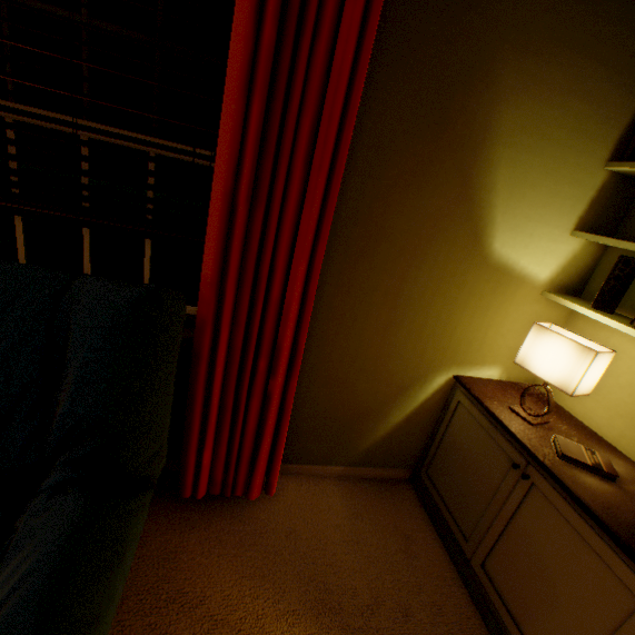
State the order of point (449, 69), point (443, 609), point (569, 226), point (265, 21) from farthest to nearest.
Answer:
point (569, 226) > point (443, 609) > point (449, 69) > point (265, 21)

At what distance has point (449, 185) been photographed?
5.08 feet

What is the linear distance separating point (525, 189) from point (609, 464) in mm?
1193

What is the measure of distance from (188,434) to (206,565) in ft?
1.81

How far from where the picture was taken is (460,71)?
1388 millimetres

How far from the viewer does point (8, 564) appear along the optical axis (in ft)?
2.50

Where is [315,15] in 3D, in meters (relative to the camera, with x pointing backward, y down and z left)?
(-1.09, -0.89, 0.01)

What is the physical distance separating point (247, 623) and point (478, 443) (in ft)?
4.16

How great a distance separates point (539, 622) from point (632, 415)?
0.94m

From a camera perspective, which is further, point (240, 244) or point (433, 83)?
point (433, 83)

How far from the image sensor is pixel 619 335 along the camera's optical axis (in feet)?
5.54

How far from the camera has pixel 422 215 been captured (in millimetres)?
1575

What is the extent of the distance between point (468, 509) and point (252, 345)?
4.40 feet

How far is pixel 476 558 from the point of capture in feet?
5.32

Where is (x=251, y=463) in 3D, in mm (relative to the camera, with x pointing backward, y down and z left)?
(-1816, 761, 344)

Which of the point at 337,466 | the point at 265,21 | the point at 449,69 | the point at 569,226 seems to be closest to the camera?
the point at 265,21

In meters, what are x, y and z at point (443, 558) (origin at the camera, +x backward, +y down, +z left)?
(-1.75, 1.22, -0.63)

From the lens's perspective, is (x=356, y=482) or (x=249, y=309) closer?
(x=249, y=309)

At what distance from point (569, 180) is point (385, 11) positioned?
1.06 m

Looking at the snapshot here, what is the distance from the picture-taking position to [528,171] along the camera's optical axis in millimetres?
1591

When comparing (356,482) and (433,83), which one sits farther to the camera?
(356,482)

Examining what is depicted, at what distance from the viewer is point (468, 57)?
4.51ft

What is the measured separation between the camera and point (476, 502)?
5.54ft
